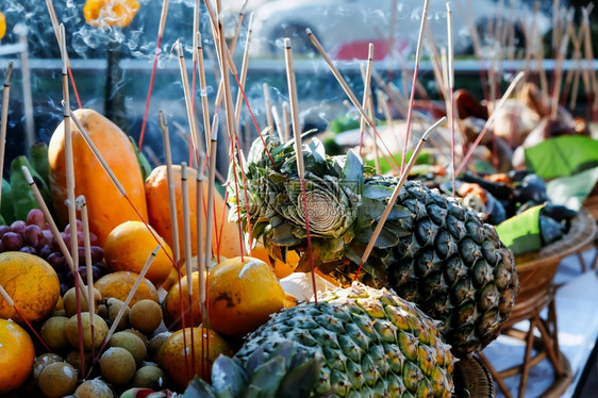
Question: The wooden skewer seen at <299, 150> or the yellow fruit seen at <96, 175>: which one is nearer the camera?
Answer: Pretty sure it's the wooden skewer.

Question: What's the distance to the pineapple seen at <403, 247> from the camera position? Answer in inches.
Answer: 33.7in.

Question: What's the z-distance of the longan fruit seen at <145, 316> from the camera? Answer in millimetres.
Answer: 748mm.

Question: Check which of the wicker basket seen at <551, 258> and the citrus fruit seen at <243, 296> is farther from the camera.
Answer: The farther one is the wicker basket.

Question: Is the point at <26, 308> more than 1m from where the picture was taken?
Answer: no

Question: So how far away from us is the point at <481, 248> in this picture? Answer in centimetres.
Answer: Around 89.3cm.

